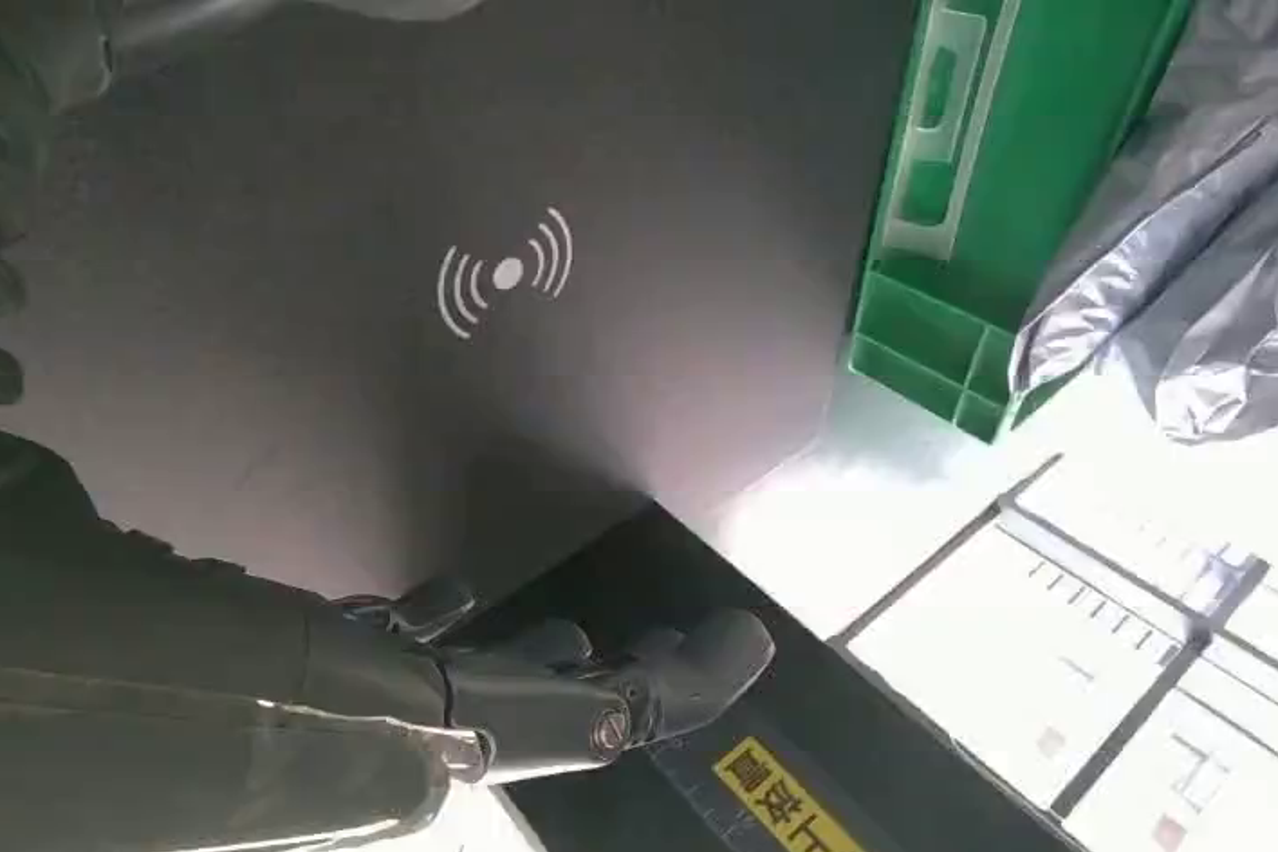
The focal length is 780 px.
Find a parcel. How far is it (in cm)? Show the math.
Location: (1222, 273)
Edge pixels: (1166, 69), (1166, 435)
Size in the image = 435 - 69 = 366 px
Real size: about 13.6 cm
Depth = focal length * real size / size in the image = 780 * 13.6 / 366 = 29.0 cm
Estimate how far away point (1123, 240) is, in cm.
28.6
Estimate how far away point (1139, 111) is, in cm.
29.5
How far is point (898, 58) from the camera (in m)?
0.315
